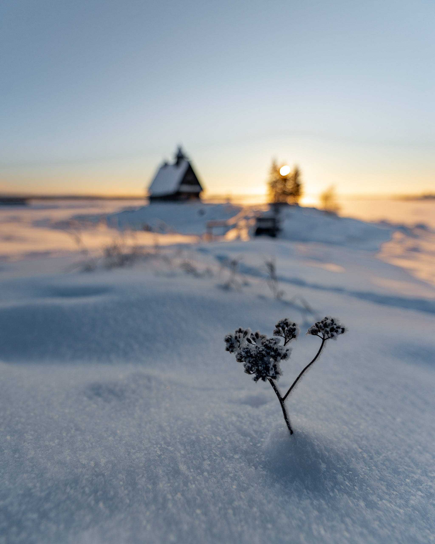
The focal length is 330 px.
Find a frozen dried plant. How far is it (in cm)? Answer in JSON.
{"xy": [275, 352], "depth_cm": 37.5}
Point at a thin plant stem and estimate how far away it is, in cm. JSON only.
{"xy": [305, 369], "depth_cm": 38.6}
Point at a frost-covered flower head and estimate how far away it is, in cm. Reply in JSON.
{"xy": [257, 353], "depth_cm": 37.6}
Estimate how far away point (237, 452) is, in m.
0.40
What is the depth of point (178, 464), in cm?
39.0
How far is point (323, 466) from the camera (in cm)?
39.1
